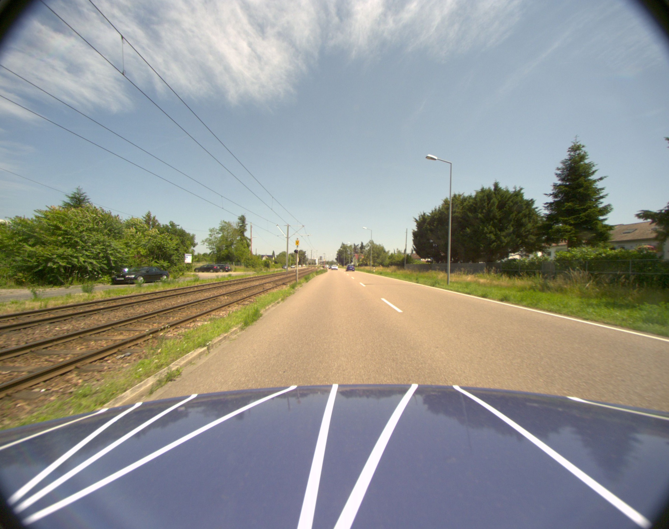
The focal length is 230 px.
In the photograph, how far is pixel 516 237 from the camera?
2435 centimetres

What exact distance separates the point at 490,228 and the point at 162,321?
27990 mm

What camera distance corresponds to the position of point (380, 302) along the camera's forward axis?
10.2 m

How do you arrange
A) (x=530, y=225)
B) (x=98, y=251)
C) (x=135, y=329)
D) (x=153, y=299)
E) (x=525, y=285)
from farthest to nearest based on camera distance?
1. (x=530, y=225)
2. (x=98, y=251)
3. (x=525, y=285)
4. (x=153, y=299)
5. (x=135, y=329)

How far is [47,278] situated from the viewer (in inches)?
565

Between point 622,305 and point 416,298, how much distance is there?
6.83 meters

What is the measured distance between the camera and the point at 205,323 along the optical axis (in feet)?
21.7

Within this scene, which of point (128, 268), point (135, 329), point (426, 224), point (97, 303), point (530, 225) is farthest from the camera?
point (426, 224)

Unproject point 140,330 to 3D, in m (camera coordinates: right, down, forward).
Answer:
(-5.13, 1.66, 6.17)

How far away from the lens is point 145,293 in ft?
40.2

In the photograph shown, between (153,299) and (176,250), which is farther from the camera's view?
(176,250)

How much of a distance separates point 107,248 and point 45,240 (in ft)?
10.6

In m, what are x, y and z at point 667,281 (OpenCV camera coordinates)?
(17.54, 0.74, 12.42)

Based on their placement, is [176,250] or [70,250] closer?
[70,250]

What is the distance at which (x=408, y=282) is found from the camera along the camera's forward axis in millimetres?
21032

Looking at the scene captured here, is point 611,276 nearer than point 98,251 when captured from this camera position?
Yes

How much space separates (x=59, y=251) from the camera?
47.5 ft

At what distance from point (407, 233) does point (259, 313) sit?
177ft

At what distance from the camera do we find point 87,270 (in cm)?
1586

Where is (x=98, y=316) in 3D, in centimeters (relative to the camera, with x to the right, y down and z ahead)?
(-741, 152, 733)

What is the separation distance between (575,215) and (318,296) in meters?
24.6

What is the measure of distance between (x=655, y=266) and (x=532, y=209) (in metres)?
12.6

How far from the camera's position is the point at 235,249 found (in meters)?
69.3
